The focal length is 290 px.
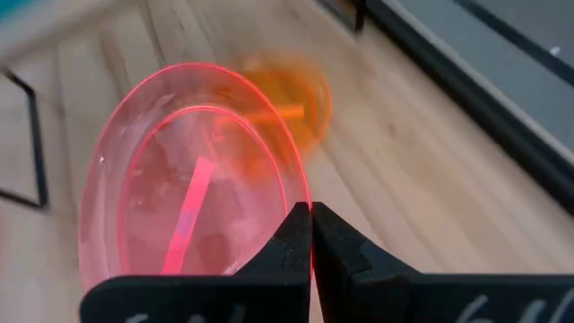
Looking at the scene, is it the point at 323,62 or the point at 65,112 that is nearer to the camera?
the point at 323,62

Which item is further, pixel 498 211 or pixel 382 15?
pixel 382 15

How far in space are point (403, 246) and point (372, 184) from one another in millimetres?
57

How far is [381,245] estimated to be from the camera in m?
0.235

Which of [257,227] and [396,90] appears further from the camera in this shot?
[396,90]

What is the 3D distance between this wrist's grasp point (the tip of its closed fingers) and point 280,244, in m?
0.039

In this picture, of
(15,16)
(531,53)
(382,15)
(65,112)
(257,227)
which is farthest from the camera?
(531,53)

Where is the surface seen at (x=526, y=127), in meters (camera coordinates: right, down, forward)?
(0.199, -0.029, 0.238)

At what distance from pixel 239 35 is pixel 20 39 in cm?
22.8

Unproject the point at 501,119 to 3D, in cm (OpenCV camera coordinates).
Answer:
(18.4, -3.7, 24.5)

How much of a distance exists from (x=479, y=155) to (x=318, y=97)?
0.158 metres

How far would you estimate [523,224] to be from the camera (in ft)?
0.735

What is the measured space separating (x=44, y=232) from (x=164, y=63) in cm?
23.4

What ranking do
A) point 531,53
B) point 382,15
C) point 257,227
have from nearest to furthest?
point 257,227 < point 382,15 < point 531,53

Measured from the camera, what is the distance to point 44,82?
40.3 cm

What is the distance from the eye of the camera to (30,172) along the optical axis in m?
0.336

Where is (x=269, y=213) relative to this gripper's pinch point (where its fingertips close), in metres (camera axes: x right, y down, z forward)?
(-0.017, 0.002, 0.011)

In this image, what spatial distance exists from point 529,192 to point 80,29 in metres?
0.361

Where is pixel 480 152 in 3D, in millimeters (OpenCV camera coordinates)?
(171, -10, 253)

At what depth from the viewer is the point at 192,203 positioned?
125 millimetres

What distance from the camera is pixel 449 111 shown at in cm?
27.5

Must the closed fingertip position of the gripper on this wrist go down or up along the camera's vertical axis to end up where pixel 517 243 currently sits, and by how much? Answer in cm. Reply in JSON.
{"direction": "down", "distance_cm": 4.2}

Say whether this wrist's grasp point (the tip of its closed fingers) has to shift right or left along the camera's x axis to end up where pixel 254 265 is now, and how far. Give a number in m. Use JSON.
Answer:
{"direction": "left", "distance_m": 0.017}

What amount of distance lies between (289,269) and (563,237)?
0.860ft

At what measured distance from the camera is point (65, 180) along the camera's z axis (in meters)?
0.320

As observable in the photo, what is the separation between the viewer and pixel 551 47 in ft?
3.906

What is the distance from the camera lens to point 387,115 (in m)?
0.285
